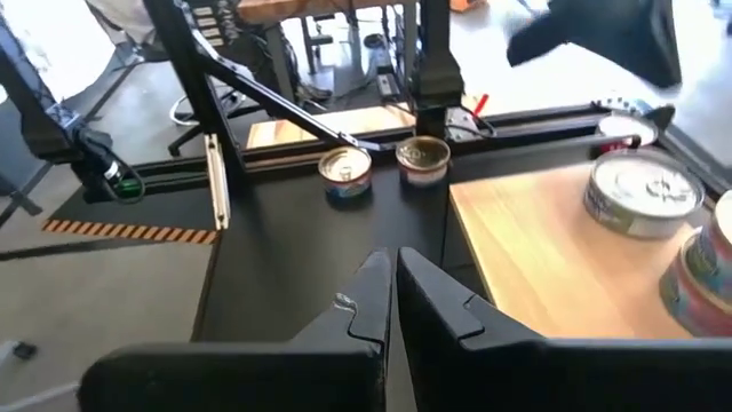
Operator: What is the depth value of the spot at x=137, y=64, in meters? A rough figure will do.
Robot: 3.23 m
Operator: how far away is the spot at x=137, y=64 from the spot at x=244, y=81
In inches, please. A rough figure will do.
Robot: 134 in
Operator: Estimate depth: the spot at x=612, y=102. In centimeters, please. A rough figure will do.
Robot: 69 cm
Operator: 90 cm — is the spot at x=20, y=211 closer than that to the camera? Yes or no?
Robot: No
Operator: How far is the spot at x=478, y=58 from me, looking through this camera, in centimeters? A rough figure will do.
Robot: 279 cm
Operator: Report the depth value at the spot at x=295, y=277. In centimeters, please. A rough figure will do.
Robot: 52 cm
